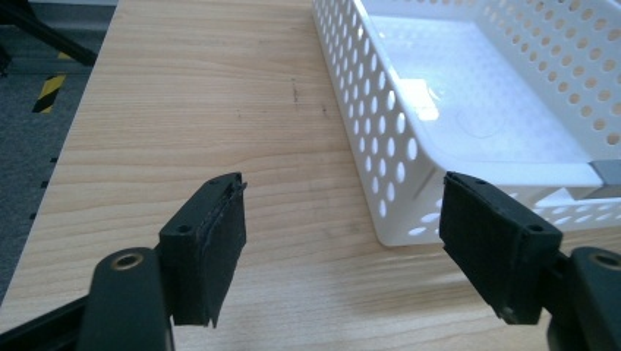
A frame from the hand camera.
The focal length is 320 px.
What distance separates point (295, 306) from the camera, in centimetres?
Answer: About 15.4 centimetres
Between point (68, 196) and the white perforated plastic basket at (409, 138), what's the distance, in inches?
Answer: About 7.1 inches
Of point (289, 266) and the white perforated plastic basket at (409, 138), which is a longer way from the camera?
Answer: Point (289, 266)
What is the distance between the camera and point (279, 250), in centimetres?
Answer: About 17.0 centimetres
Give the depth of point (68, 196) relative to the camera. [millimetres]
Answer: About 173 millimetres
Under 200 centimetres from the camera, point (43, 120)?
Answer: Yes
